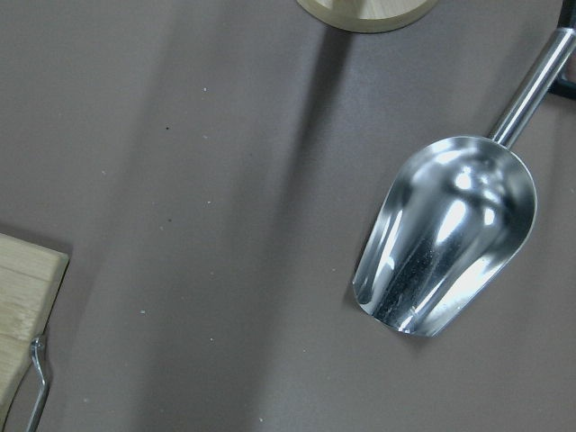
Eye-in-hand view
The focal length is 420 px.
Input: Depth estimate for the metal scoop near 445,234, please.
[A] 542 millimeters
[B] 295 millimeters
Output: B
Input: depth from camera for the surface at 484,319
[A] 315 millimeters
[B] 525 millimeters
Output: A
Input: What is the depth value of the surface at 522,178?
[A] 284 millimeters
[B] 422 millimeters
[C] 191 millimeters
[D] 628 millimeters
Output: A
